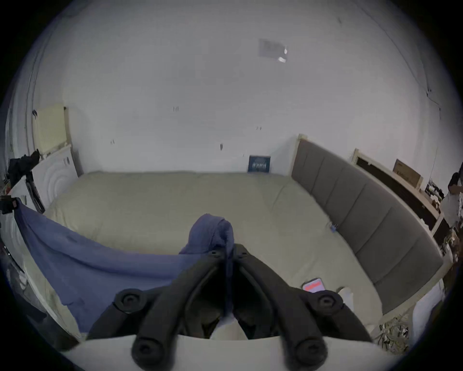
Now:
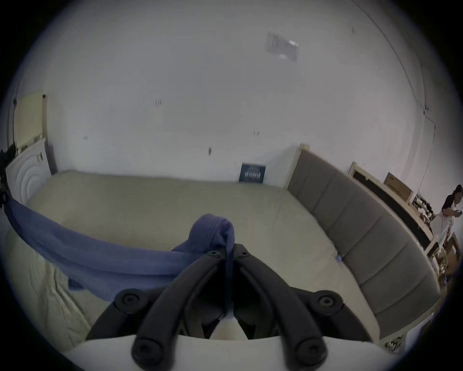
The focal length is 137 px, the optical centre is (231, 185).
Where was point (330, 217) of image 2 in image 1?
[323, 193]
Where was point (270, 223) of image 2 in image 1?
[272, 198]
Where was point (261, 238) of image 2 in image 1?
[263, 207]
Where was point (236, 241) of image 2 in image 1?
[243, 209]
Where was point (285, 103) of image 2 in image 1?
[281, 102]
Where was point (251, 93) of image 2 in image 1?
[251, 97]
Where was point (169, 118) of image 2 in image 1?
[187, 124]
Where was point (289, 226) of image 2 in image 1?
[287, 200]
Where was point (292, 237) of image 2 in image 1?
[288, 208]
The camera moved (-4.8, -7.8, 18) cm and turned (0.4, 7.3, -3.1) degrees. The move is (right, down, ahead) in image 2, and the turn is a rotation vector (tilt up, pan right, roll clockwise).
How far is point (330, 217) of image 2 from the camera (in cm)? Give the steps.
Match in image 1: (323, 193)
Lens distortion: too large to triangulate
Estimated depth ≈ 52.8 cm
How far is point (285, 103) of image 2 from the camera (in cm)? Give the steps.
Match in image 1: (281, 102)
Lens distortion: too large to triangulate
Estimated depth ≈ 72.8 cm
